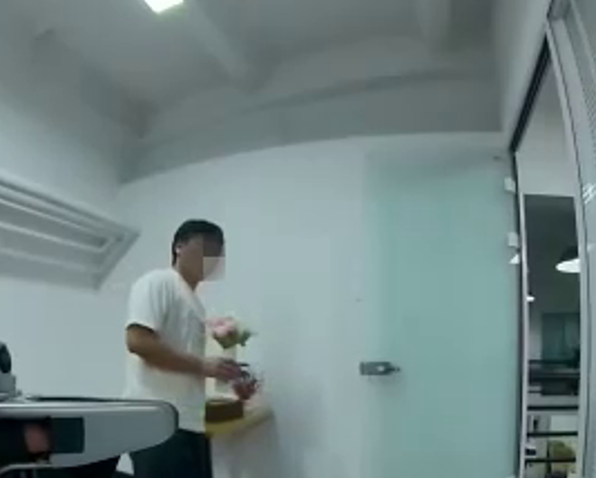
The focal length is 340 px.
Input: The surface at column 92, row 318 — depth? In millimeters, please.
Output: 2897 mm
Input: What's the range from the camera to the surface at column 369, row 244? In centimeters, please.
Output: 206.7 cm
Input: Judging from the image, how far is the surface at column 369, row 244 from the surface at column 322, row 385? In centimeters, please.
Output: 91.2 cm
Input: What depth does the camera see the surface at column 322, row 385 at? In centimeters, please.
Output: 192.3 cm
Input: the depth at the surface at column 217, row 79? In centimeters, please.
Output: 324.9 cm
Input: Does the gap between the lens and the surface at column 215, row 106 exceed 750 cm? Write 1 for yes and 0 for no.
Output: 0
